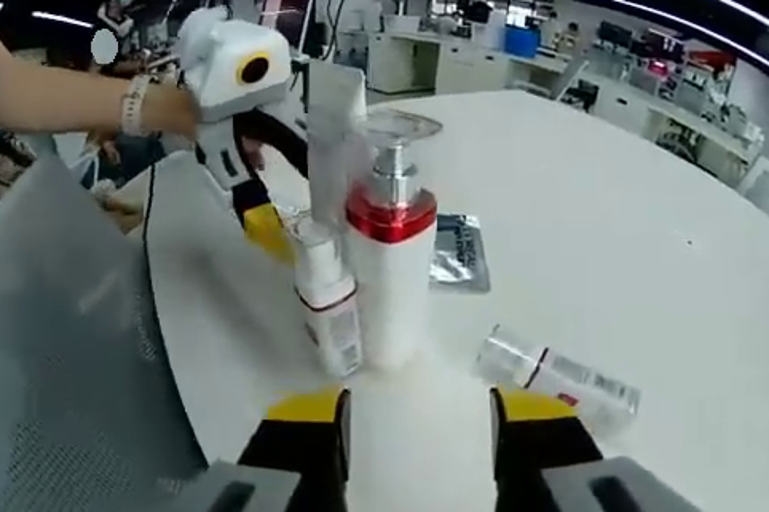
Q1. What's the range from the camera to the tall bottle located at [390, 212]?
A. 151 millimeters
B. 81 millimeters
A1. A.

Q2. I'd like to know the width of the small white bottle located at [326, 287].
A. 30 millimeters
B. 61 millimeters
A2. A.

Q3. What distance separates the small white bottle located at [326, 287] from the camera?
A. 159 millimeters
B. 95 millimeters
C. 56 millimeters
A3. A.

